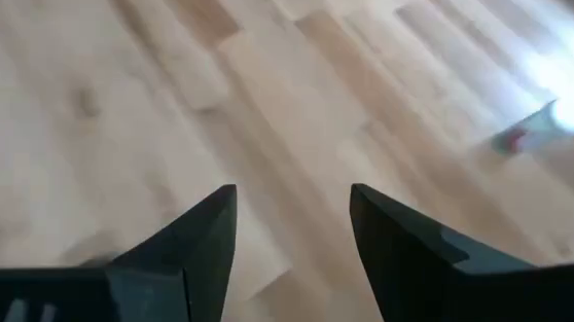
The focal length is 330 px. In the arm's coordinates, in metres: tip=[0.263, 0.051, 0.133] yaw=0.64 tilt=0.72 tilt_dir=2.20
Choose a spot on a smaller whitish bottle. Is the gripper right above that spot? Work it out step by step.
Smaller whitish bottle: at (561, 120)
Where the gripper would land: (281, 235)
Gap right in the picture: about 0.219 m
Gap up in the picture: about 0.084 m
Picture right, in the arm's axes = (cos(yaw), sin(yaw)) = (cos(0.64), sin(0.64)) = (0.802, 0.597)
Picture up, in the arm's axes = (-sin(yaw), cos(yaw)) = (-0.597, 0.802)
Move = gap right * picture right + gap up * picture up = 0.219 * (0.802, 0.597) + 0.084 * (-0.597, 0.802) = (0.125, 0.198) m
Target = tip + move = (0.263, 0.051) + (0.125, 0.198) = (0.388, 0.249) m
Length of the move = sqrt(0.125^2 + 0.198^2) = 0.234 m
Lined up (within 0.02 m)? 0.234 >= 0.02, so no
